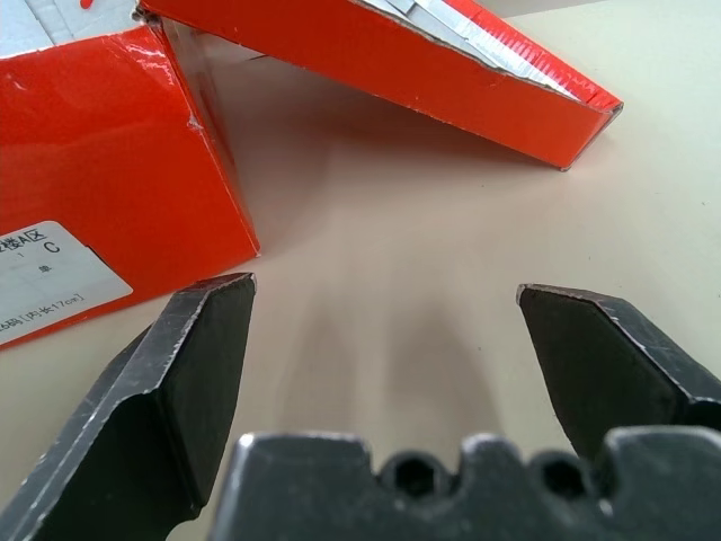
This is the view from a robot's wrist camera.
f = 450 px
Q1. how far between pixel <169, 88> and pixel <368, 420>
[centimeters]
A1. Roughly 9.2 centimeters.

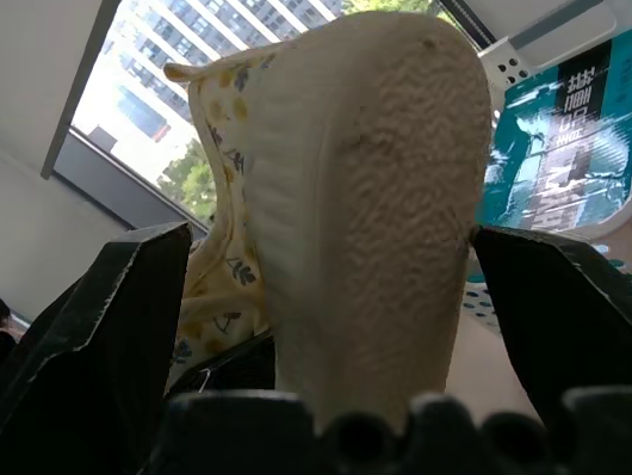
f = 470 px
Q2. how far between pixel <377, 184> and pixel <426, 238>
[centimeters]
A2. Roughly 1.6 centimeters.

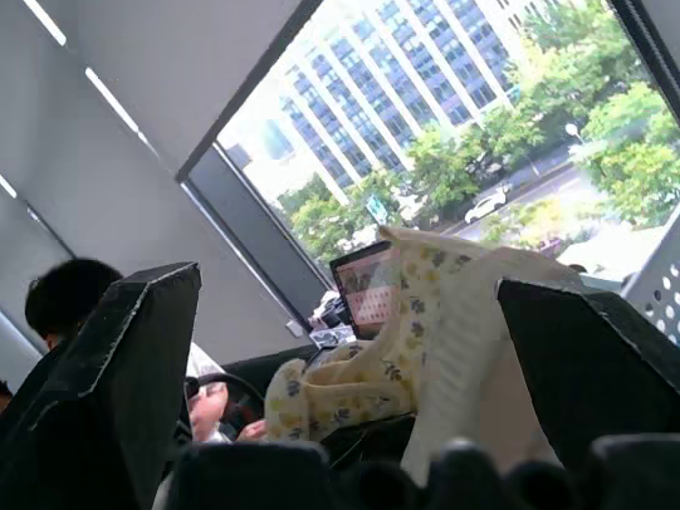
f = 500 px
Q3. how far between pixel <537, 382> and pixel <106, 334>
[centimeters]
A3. Roughly 7.2 centimeters.

